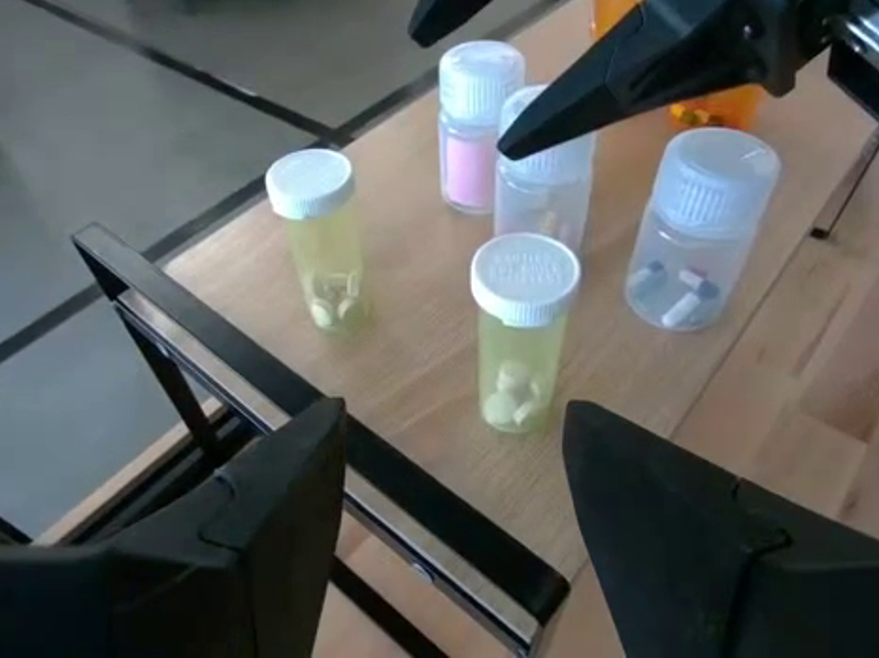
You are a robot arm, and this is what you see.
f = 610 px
**Question:** Suppose the yellow-green bottle seen at (x=308, y=178) is to be moved into the white cap seen at (x=523, y=264)'s column of the photo. Is the needed shift toward the right?
**Answer:** yes

**Question:** Which way should I push the white cap seen at (x=523, y=264) to get it closer to the yellow-green bottle seen at (x=308, y=178): right or left, from the camera's view?
**Answer:** left

